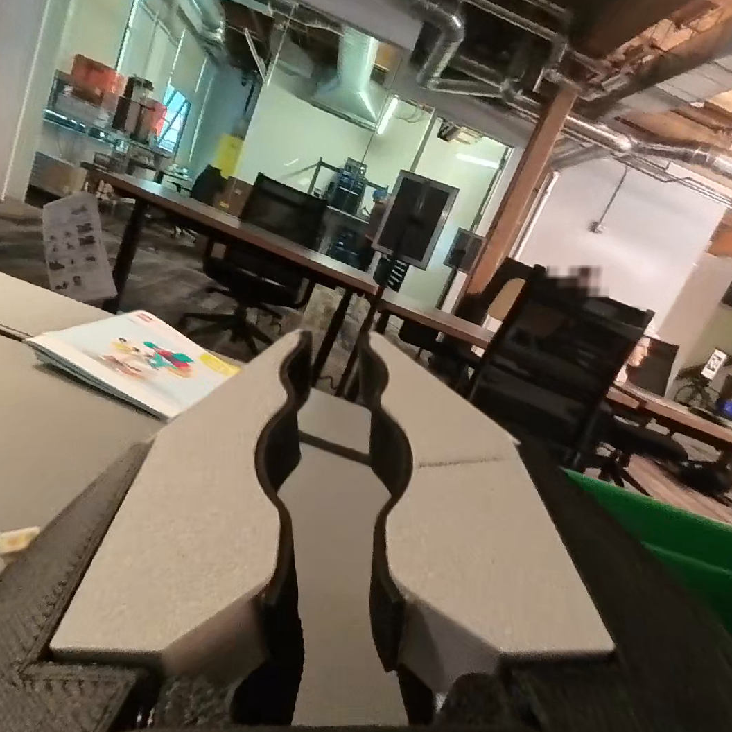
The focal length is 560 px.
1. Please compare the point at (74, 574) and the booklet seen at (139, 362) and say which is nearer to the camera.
point at (74, 574)
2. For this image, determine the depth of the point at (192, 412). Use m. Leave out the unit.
0.101
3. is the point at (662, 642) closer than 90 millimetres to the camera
Yes
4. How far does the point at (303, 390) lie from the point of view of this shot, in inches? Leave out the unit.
4.8
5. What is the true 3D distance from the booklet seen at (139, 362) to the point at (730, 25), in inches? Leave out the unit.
167.7
